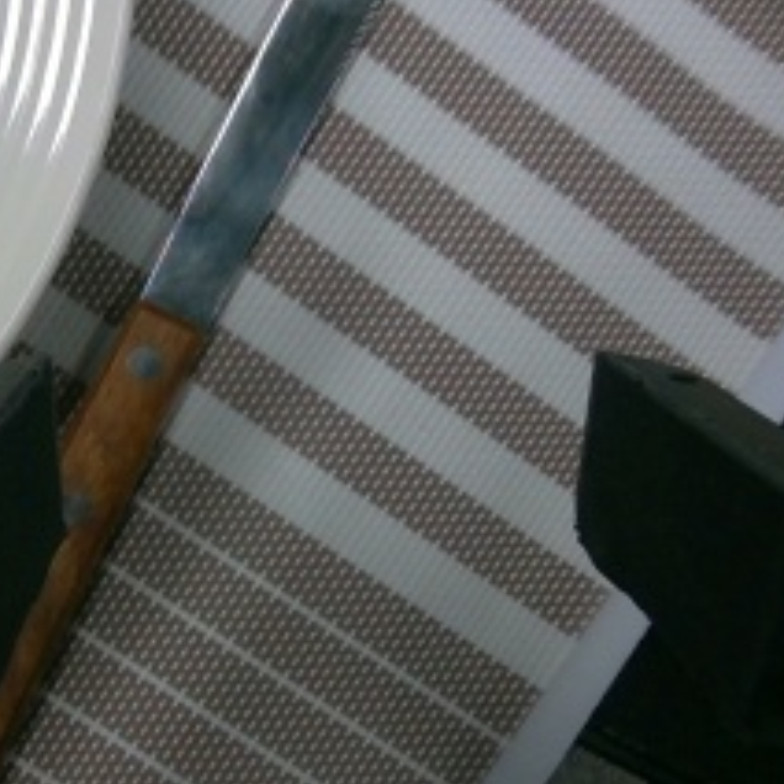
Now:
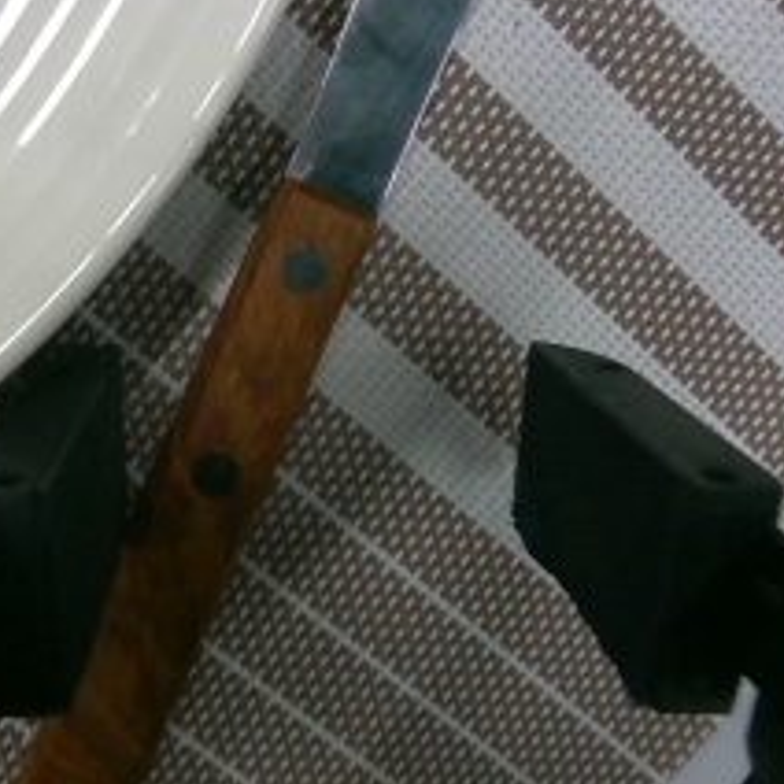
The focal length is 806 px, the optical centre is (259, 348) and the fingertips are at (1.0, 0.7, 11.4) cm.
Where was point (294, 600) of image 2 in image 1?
[184, 615]
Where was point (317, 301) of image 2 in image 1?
[153, 385]
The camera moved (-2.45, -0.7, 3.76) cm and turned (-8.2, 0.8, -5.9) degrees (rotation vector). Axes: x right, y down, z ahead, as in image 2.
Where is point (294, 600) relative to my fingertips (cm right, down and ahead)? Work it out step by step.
Match in image 1: (184, 615)
Lens distortion: small
Without the rotation = (184, 615) rotated by (8.2, -0.8, 5.9) degrees = (155, 483)
Shift in x = 155 - 294 = -139 px
Pixels from centre = 155 - 259 = -104 px
Depth = (focal length × move right - pixels from centre × move ahead) / shift = (806 × (-2.45) - (-104) × 3.76) / (-139) = (-1974.7 - (-391.04)) / (-139) = -1583.66 / (-139) = 11.4 cm
Right of the camera = (x - centre x) × depth / focal length = (294 - 259) × 11.4 / 806 = 0.5 cm
Down from the camera = (y - centre y) × depth / focal length = (600 - 348) × 11.4 / 806 = 3.6 cm
Offset = (right, down, depth) - fingertips = (0.5, 3.6, 11.4) - (1.0, 0.7, 11.4) = (-0.5, 2.9, 0.0) cm
Is that point where the fingertips would close? no
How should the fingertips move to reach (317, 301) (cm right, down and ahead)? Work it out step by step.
Match in image 1: (153, 385)
Lens distortion: small
Without the rotation = (153, 385) rotated by (8.2, -0.8, 5.9) degrees = (144, 258)
Shift in x = 144 - 317 = -173 px
Pixels from centre = 144 - 259 = -115 px
Depth = (focal length × move right - pixels from centre × move ahead) / shift = (806 × (-2.45) - (-115) × 3.76) / (-173) = (-1974.7 - (-432.4)) / (-173) = -1542.3 / (-173) = 8.9 cm
Right of the camera = (x - centre x) × depth / focal length = (317 - 259) × 8.9 / 806 = 0.6 cm
Down from the camera = (y - centre y) × depth / focal length = (301 - 348) × 8.9 / 806 = -0.5 cm
Offset = (right, down, depth) - fingertips = (0.6, -0.5, 8.9) - (1.0, 0.7, 11.4) = (-0.4, -1.2, -2.5) cm
Is that point where the fingertips would close? no
